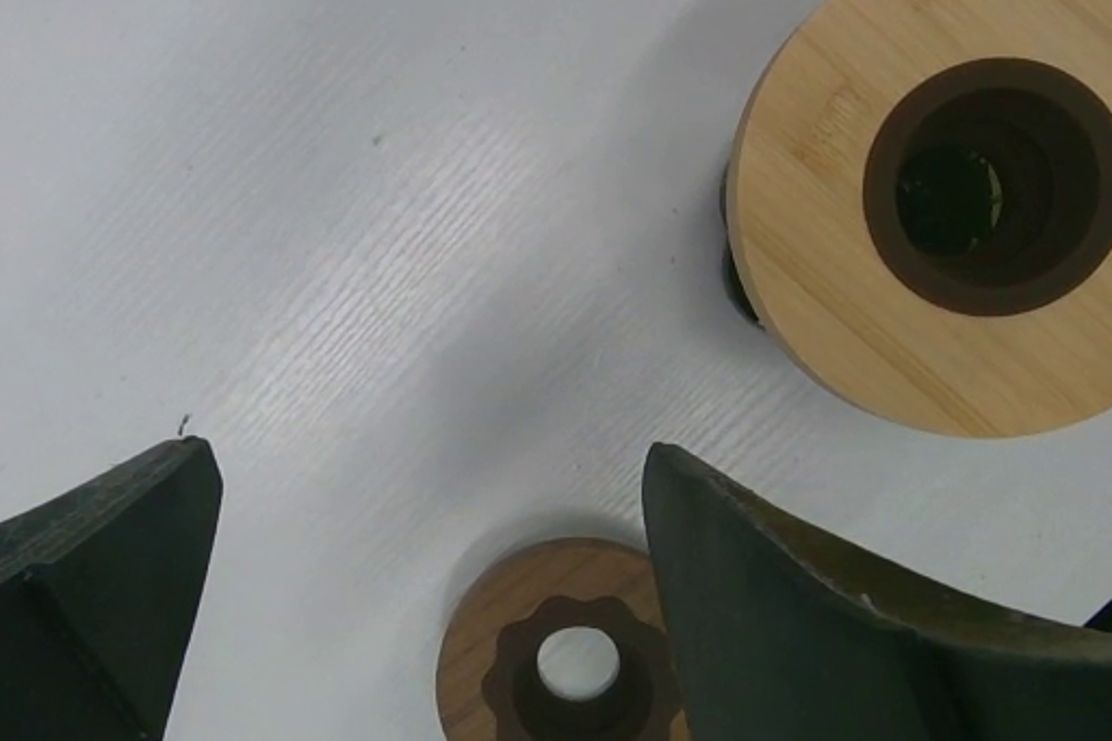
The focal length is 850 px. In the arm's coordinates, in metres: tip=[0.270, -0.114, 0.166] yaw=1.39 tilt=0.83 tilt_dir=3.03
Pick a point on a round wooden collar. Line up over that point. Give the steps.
Round wooden collar: pixel (985, 46)
Going straight down, the gripper lands at: (476, 377)
Gap right in the image ≈ 0.124 m
Gap up in the image ≈ 0.088 m
Image right, in the arm's axes = (cos(yaw), sin(yaw)) = (cos(1.39), sin(1.39)) = (0.180, 0.984)
Image up, in the arm's axes = (-sin(yaw), cos(yaw)) = (-0.984, 0.180)
Move = gap right · image right + gap up · image up = 0.124 · (0.180, 0.984) + 0.088 · (-0.984, 0.180) = (-0.064, 0.138) m
Target = tip + move = (0.270, -0.114) + (-0.064, 0.138) = (0.206, 0.024) m
Length of the move = √((-0.064)² + 0.138²) = 0.152 m
Already lined up (within 0.02 m)? 0.152 ≥ 0.02, so no
